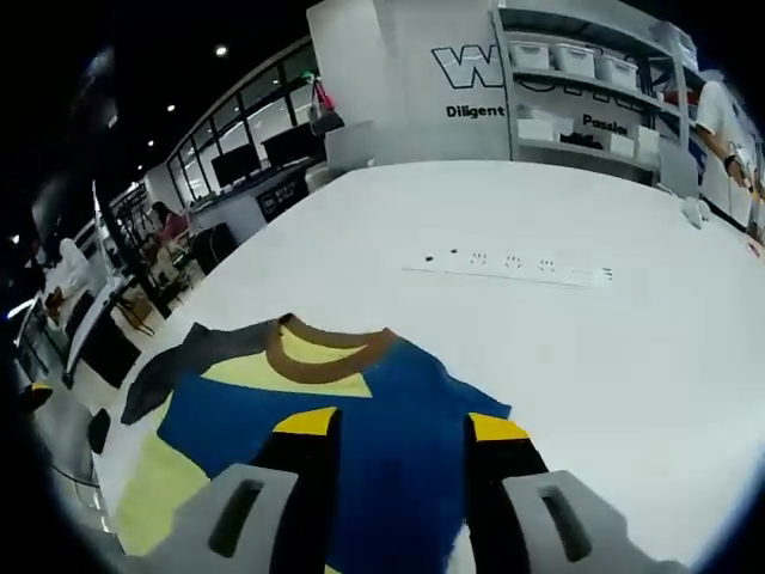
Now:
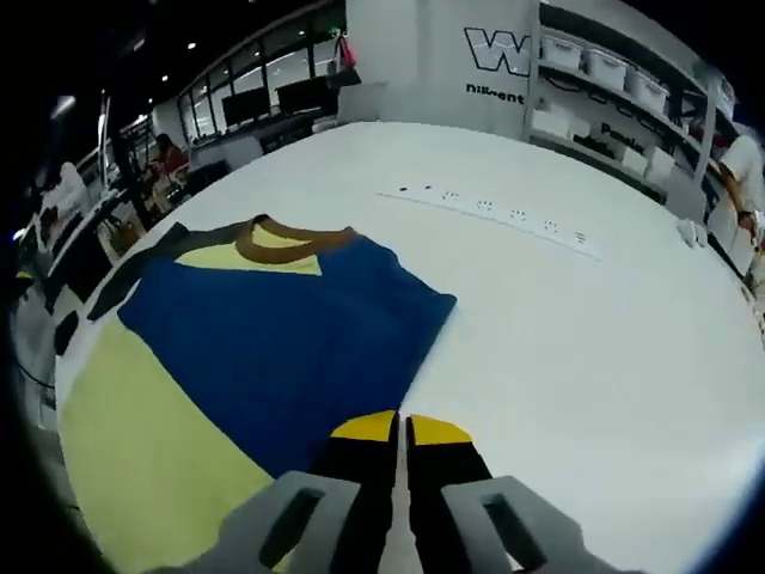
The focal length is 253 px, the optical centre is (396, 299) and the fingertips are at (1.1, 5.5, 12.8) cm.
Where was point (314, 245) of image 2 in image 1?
[356, 358]
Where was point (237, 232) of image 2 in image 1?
[264, 337]
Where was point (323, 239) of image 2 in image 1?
[363, 349]
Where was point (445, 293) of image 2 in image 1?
[502, 404]
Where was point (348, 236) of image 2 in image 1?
[389, 342]
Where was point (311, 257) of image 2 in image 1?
[355, 376]
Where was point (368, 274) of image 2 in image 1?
[419, 391]
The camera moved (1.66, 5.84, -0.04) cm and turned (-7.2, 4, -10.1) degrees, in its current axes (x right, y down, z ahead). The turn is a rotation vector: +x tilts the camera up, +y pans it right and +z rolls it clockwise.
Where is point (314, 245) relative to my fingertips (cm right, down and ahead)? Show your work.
Match in image 1: (356, 358)
Lens distortion: small
Corrected for the turn = (356, 358) rotated by (7.2, -4, 10.1) degrees = (332, 317)
Parallax in y = 317 - 245 = 72 px
Pixels from centre = 317 - 299 = 18 px
Depth = (focal length * move down - pixels from centre * move ahead) / parallax = (253 * 5.84 - 18 * (-0.04)) / 72 = (1477.52 - (-0.72)) / 72 = 1478.24 / 72 = 20.5 cm
Right of the camera: about -7.0 cm
Down from the camera: about -4.6 cm
Offset = (right, down, depth) - fingertips = (-7.0, -4.6, 20.5) - (1.1, 5.5, 12.8) = (-8.1, -10.1, 7.7) cm
Between the fingers? no
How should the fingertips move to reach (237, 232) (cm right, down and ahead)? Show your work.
Match in image 1: (264, 337)
Lens distortion: too large to triangulate
Estimated depth: about 24.2 cm
Right of the camera: about -18.3 cm
Down from the camera: about -7.7 cm
Offset = (right, down, depth) - fingertips = (-18.3, -7.7, 24.2) - (1.1, 5.5, 12.8) = (-19.4, -13.2, 11.4) cm
Between the fingers? no
